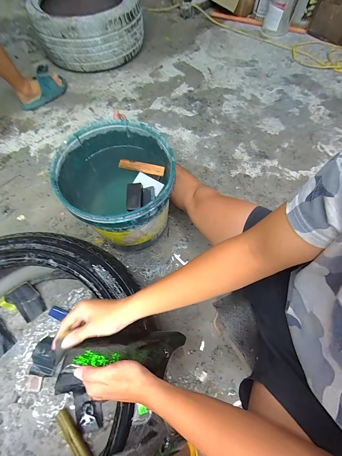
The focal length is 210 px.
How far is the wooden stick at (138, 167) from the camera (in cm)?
62.5
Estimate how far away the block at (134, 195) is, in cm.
57.9
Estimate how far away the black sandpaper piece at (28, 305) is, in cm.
69.2
